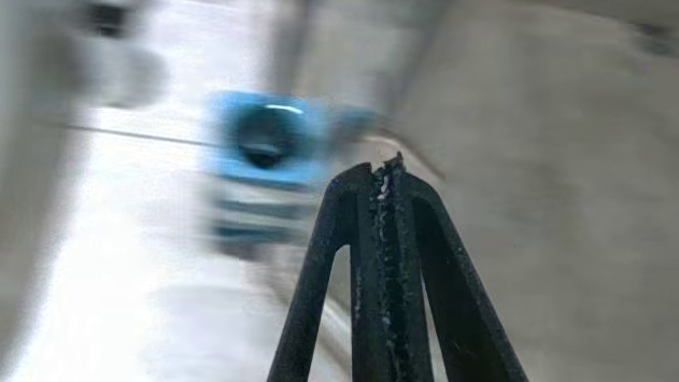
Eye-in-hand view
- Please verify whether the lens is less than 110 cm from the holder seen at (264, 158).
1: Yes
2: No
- 1
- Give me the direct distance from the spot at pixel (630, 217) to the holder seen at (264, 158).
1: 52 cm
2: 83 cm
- 1
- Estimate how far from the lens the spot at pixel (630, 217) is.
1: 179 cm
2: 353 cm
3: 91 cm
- 3
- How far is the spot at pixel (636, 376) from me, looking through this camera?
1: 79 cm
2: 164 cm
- 1
